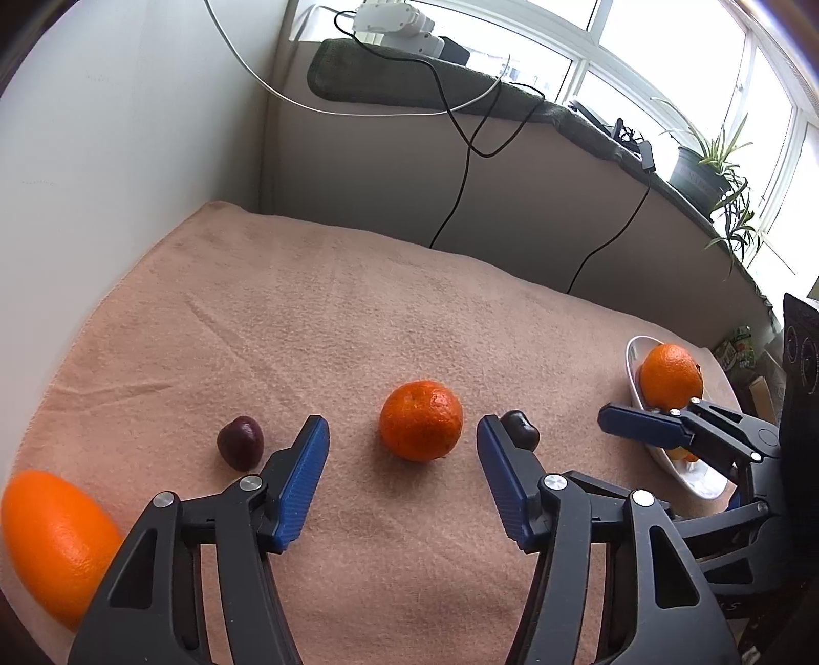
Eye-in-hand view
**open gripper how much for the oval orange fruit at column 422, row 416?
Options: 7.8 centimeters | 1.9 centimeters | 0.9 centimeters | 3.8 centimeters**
3.8 centimeters

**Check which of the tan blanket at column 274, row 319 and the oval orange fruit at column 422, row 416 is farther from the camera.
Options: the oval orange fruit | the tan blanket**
the tan blanket

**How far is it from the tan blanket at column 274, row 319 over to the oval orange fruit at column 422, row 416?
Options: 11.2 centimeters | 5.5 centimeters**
11.2 centimeters

